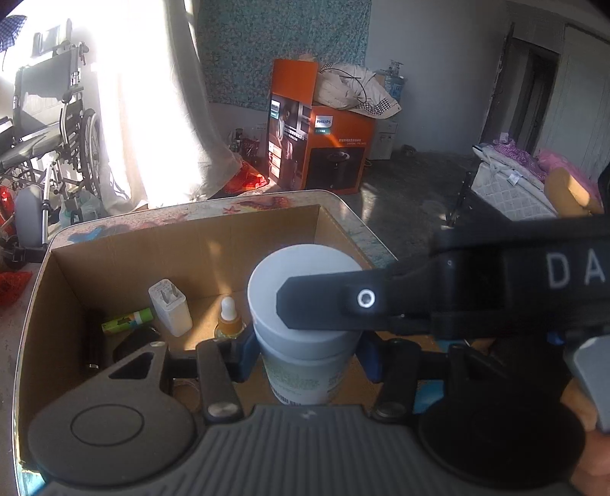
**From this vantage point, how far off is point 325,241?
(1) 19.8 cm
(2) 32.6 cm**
(2) 32.6 cm

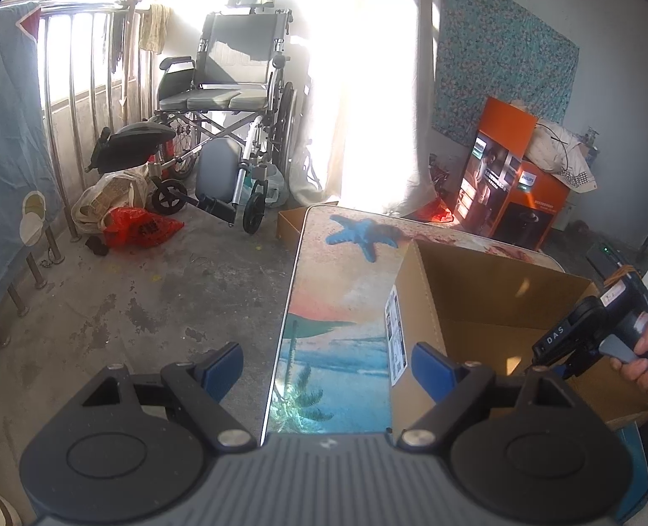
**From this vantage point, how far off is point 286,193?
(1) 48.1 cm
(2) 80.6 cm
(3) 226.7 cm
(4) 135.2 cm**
(4) 135.2 cm

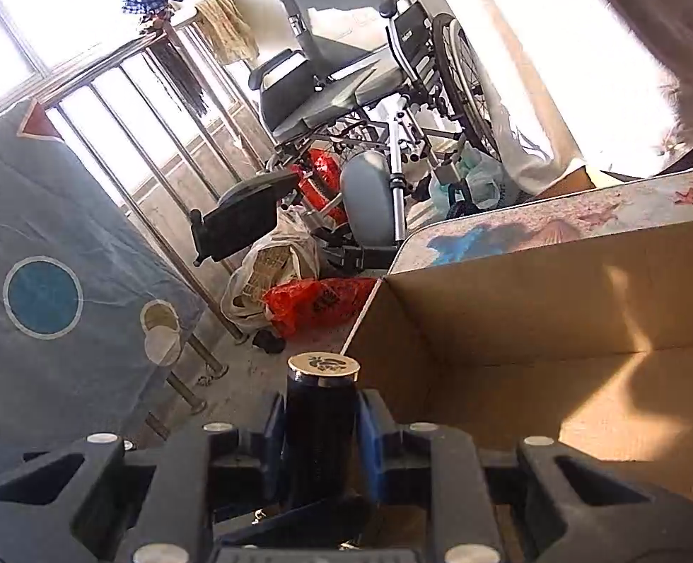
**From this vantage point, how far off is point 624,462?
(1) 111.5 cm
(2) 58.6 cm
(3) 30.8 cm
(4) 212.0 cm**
(3) 30.8 cm

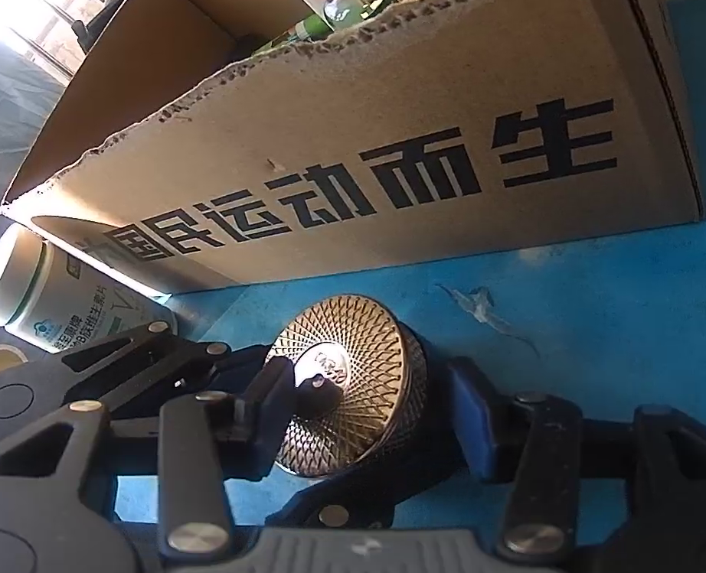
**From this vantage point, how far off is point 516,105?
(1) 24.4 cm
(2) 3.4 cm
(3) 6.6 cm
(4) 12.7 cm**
(4) 12.7 cm

